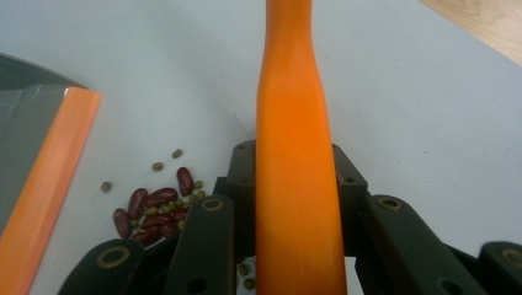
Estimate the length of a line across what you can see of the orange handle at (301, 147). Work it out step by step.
Physical size: about 2.3 cm
Edge pixels: (256, 147), (331, 147)
Size in pixels = 331 - 256 = 75 px
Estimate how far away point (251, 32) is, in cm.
18.1
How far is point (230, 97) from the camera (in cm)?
16.1
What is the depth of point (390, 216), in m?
0.066
